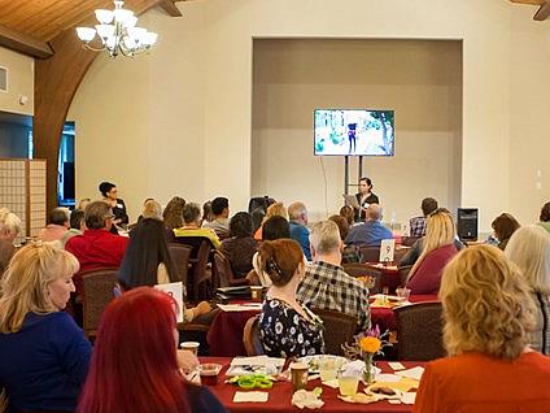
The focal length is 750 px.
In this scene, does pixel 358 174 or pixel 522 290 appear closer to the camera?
pixel 522 290

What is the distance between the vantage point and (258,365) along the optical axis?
3041mm

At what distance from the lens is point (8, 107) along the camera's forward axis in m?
11.1

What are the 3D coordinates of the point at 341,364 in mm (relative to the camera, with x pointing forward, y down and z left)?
(2976, 622, -265)

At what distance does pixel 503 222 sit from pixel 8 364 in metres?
3.98

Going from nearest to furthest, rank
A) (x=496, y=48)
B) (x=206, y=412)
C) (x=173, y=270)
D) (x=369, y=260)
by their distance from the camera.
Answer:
1. (x=206, y=412)
2. (x=173, y=270)
3. (x=369, y=260)
4. (x=496, y=48)

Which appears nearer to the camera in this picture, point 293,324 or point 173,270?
point 293,324

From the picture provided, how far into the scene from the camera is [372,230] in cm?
742

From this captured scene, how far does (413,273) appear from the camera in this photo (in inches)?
185

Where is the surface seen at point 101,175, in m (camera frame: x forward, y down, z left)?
(12.83, -0.51, 2.83)

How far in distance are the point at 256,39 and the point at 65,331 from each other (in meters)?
10.8

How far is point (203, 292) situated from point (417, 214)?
6.57m

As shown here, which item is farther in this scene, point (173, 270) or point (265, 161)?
point (265, 161)

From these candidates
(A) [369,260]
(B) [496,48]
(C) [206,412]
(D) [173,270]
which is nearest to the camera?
(C) [206,412]

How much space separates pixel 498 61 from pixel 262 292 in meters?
8.71

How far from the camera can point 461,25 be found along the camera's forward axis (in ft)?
39.7

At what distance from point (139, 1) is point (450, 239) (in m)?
8.03

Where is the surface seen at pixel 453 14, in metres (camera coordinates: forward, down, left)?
(12.13, -3.16, -2.93)

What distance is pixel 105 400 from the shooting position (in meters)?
1.88

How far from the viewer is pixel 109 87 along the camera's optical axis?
499 inches

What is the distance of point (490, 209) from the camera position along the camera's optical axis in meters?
12.1

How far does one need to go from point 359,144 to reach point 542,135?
3.03 m

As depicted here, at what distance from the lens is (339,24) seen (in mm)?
12345
